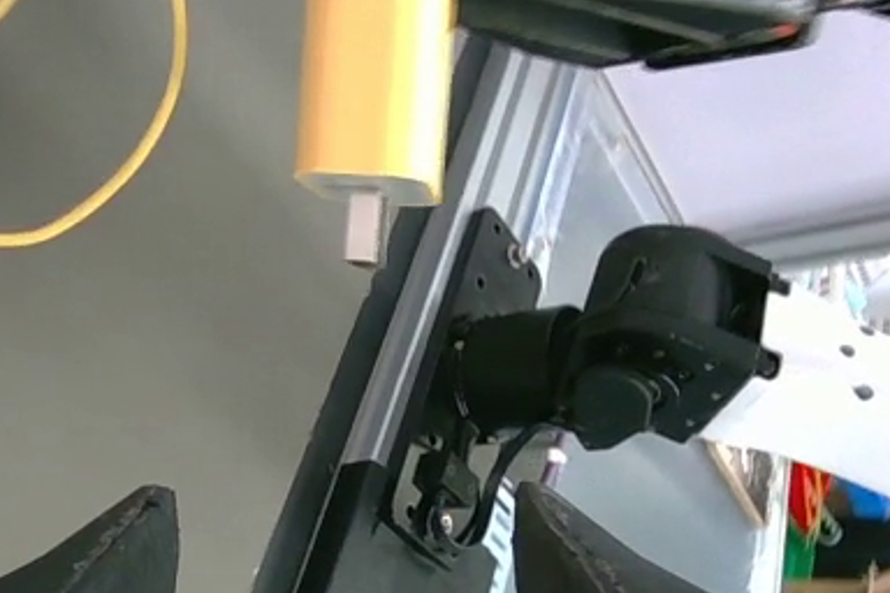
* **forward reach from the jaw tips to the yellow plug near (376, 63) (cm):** 7.2
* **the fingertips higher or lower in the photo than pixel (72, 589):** higher
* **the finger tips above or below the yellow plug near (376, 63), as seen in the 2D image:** below
